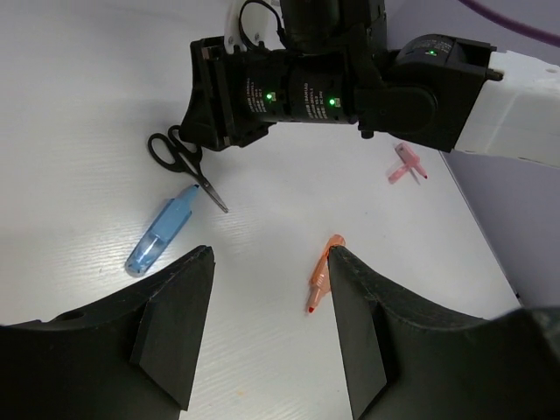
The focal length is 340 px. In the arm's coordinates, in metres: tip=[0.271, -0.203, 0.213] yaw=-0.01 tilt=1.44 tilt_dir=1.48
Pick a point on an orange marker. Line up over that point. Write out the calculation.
Orange marker: at (319, 282)
Where the gripper would land: (160, 334)
Gap right in the image ≈ 0.171 m
Gap up in the image ≈ 0.075 m
Image right, in the arm's axes = (cos(yaw), sin(yaw)) = (cos(-0.01), sin(-0.01)) = (1.000, -0.010)
Image up, in the arm's axes = (-sin(yaw), cos(yaw)) = (0.010, 1.000)
Move = gap right × image right + gap up × image up = 0.171 × (1.000, -0.010) + 0.075 × (0.010, 1.000) = (0.172, 0.073) m
Goal = tip + move = (0.271, -0.203) + (0.172, 0.073) = (0.443, -0.130) m
Distance to move = √(0.172² + 0.073²) = 0.187 m
Lined up to begin with (within 0.02 m)? 0.187 ≥ 0.02, so no
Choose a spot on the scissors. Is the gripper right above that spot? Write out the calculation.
Scissors: at (179, 152)
Where the gripper would land: (160, 334)
Gap right in the image ≈ -0.013 m (measured in the arm's xy plane; from this camera angle, the point appears right of the landing spot)
Gap up in the image ≈ 0.195 m
Image right, in the arm's axes = (cos(yaw), sin(yaw)) = (cos(-0.01), sin(-0.01)) = (1.000, -0.010)
Image up, in the arm's axes = (-sin(yaw), cos(yaw)) = (0.010, 1.000)
Move = gap right × image right + gap up × image up = -0.013 × (1.000, -0.010) + 0.195 × (0.010, 1.000) = (-0.011, 0.195) m
Goal = tip + move = (0.271, -0.203) + (-0.011, 0.195) = (0.260, -0.008) m
Distance to move = √((-0.011)² + 0.195²) = 0.195 m
Lined up (within 0.02 m)? 0.195 ≥ 0.02, so no
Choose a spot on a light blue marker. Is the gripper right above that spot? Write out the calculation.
Light blue marker: at (173, 216)
Where the gripper would land: (160, 334)
Gap right in the image ≈ -0.008 m (measured in the arm's xy plane; from this camera angle, the point appears right of the landing spot)
Gap up in the image ≈ 0.110 m
Image right, in the arm's axes = (cos(yaw), sin(yaw)) = (cos(-0.01), sin(-0.01)) = (1.000, -0.010)
Image up, in the arm's axes = (-sin(yaw), cos(yaw)) = (0.010, 1.000)
Move = gap right × image right + gap up × image up = -0.008 × (1.000, -0.010) + 0.110 × (0.010, 1.000) = (-0.007, 0.110) m
Goal = tip + move = (0.271, -0.203) + (-0.007, 0.110) = (0.264, -0.093) m
Distance to move = √((-0.007)² + 0.110²) = 0.110 m
Lined up (within 0.02 m)? 0.110 ≥ 0.02, so no
